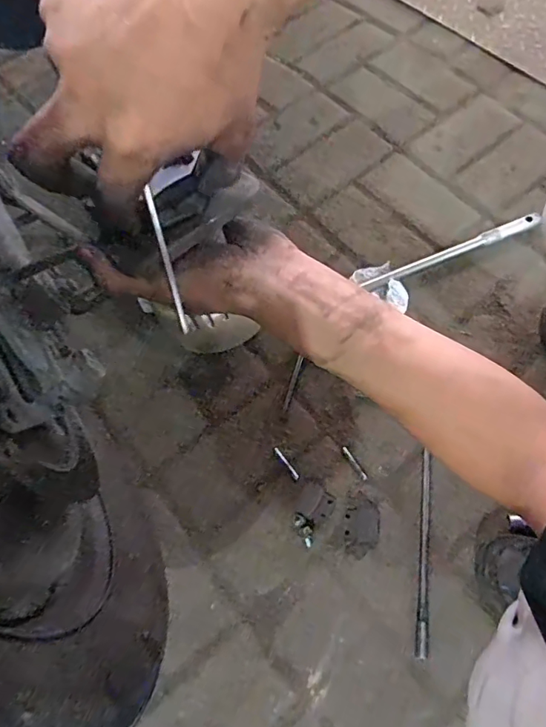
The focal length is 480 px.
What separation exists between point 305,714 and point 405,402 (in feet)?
1.36

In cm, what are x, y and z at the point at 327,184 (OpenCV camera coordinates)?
(10.3, -30.9, 82.2)

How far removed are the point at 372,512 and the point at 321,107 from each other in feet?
2.38

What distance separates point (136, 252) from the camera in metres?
0.27

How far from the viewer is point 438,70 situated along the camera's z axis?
889 mm

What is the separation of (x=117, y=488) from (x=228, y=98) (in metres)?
0.54

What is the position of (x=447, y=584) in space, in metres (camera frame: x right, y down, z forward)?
(0.209, 0.260, 0.533)

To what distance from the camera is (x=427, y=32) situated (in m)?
0.93

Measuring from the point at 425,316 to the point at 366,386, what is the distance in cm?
41.8

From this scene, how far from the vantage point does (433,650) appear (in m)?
0.50

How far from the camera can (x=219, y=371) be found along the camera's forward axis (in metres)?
0.71

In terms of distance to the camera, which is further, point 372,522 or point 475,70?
point 475,70

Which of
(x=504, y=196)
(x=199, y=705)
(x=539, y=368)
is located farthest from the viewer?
(x=504, y=196)

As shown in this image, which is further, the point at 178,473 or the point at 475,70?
the point at 475,70

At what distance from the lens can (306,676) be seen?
527mm

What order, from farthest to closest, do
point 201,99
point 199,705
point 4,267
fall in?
point 199,705 → point 4,267 → point 201,99

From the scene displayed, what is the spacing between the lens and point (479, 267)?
69.2 cm

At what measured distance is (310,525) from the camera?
0.58 metres

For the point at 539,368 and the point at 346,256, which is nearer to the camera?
the point at 539,368

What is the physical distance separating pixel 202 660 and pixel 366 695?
185mm

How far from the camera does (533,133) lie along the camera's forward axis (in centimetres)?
77.9

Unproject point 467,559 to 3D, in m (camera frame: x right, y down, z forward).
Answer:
(0.237, 0.235, 0.539)

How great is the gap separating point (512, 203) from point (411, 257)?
0.20m
